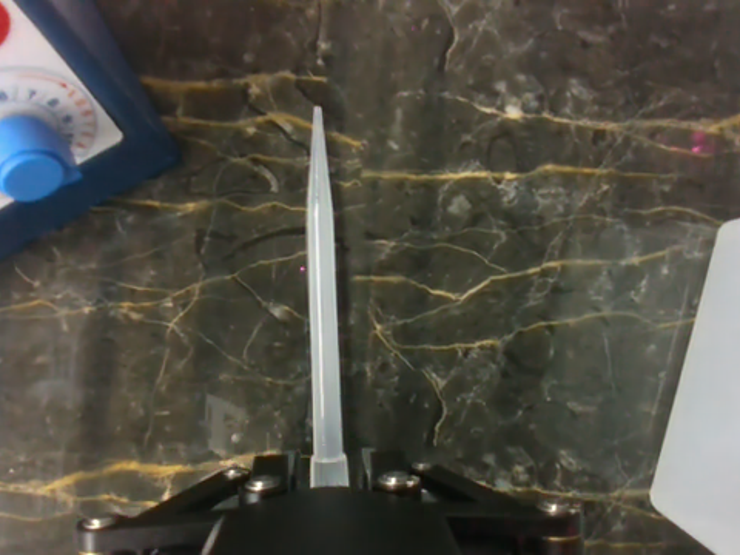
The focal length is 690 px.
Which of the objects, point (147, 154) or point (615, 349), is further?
point (615, 349)

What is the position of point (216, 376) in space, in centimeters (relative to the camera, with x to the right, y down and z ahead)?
(-6.0, 3.9, 26.8)

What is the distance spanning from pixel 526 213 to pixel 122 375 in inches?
6.70

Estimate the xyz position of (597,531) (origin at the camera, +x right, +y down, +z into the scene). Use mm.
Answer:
(90, 101, 283)

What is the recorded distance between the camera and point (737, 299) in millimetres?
261

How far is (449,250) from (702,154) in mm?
110

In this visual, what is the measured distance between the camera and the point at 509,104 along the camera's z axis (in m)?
0.28

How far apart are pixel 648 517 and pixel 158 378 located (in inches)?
7.93

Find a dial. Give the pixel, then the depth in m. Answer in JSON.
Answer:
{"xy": [31, 158], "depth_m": 0.184}

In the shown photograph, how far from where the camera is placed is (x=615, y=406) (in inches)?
11.17

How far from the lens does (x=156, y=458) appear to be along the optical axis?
0.27 m

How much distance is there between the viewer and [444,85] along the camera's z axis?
0.911 feet

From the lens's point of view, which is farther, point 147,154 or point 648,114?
point 648,114

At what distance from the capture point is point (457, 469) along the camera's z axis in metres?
0.28

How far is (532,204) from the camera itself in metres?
0.28

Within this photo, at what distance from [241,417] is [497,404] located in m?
0.10

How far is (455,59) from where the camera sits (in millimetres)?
278
